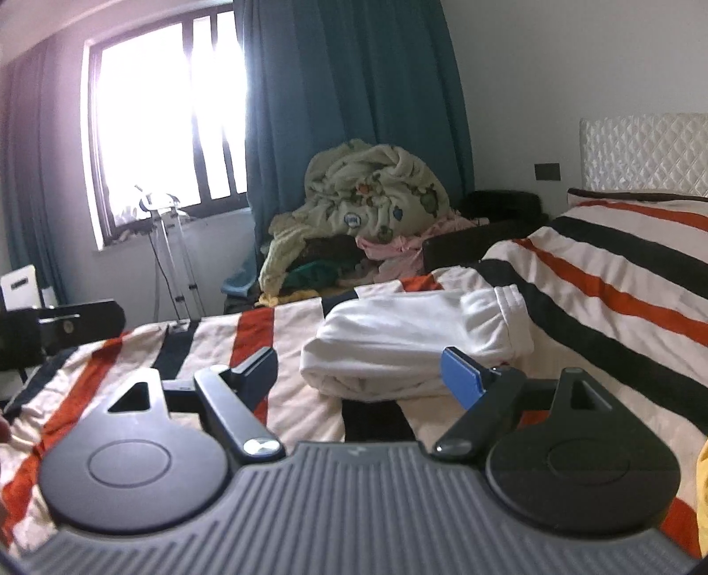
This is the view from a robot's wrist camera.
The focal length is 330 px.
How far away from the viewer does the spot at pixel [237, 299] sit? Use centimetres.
Depth: 155.3 centimetres.
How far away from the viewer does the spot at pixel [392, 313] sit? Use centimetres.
Depth: 57.5 centimetres.
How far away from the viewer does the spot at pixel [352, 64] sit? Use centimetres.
Depth: 168.1 centimetres.
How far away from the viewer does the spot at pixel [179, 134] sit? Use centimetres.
Depth: 168.9 centimetres.
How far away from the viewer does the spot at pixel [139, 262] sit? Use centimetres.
Depth: 164.0 centimetres.
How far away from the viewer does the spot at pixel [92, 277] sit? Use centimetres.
Depth: 155.5 centimetres.
